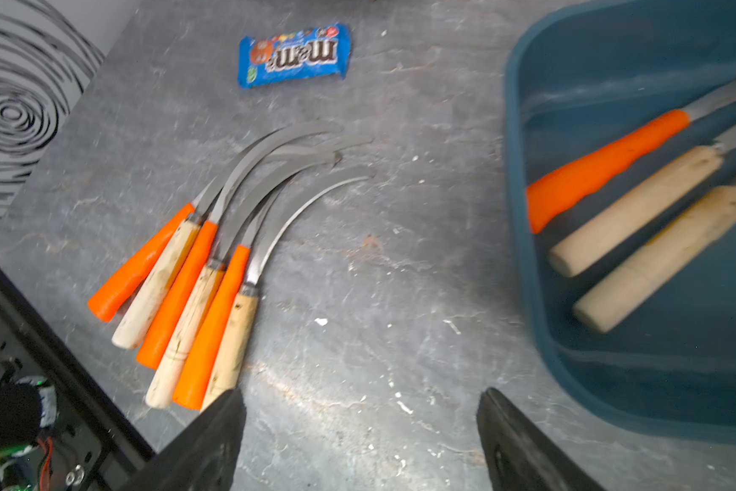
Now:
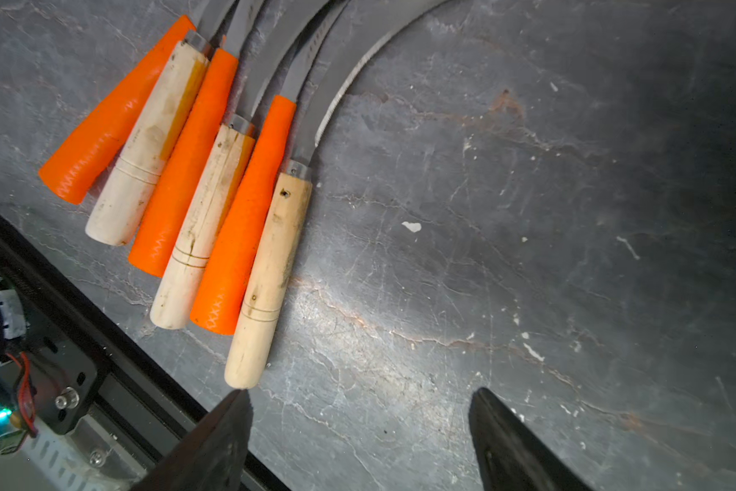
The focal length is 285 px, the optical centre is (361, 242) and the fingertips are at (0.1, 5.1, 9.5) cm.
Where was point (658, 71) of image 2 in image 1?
[449, 219]
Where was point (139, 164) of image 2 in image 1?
[151, 293]
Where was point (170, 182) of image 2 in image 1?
[169, 303]
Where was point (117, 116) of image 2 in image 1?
[142, 263]
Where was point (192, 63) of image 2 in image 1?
[190, 230]
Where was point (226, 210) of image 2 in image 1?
[202, 319]
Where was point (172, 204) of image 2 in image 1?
[169, 318]
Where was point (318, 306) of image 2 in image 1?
[261, 384]
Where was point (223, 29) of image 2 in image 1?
[210, 208]
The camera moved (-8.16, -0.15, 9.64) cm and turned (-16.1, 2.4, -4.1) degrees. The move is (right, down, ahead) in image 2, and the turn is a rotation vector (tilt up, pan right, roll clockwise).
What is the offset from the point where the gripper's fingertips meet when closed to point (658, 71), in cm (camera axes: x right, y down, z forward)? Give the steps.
Same point in image 1: (449, 219)
Lens distortion: small
Without the rotation = (449, 219) rotated by (16.1, -2.4, 4.1) degrees = (445, 142)
Shift in x = 445 − 658 = -213 px
Pixels from centre = 445 − 361 = 84 px
Depth = (focal length × move right − pixels from centre × move ahead) / shift = (285 × (-8.16) − 84 × 9.64) / (-213) = (-2325.6 − 809.76) / (-213) = -3135.36 / (-213) = 14.7 cm
Right of the camera ≈ 15.4 cm
Down from the camera ≈ -8.3 cm
From the fingertips = (right, down, depth) − fingertips = (15.4, -8.3, 14.7) − (0.1, 5.1, 9.5) = (15.3, -13.4, 5.2) cm
Between the fingers? no
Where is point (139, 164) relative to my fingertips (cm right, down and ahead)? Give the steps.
Same point in image 1: (151, 293)
Lens distortion: small, but non-square pixels can throw off triangulation
Estimated depth ≈ 17.6 cm
Right of the camera ≈ -13.7 cm
Down from the camera ≈ -4.5 cm
From the fingertips = (right, down, depth) − fingertips = (-13.7, -4.5, 17.6) − (0.1, 5.1, 9.5) = (-13.8, -9.6, 8.1) cm
Between the fingers? no
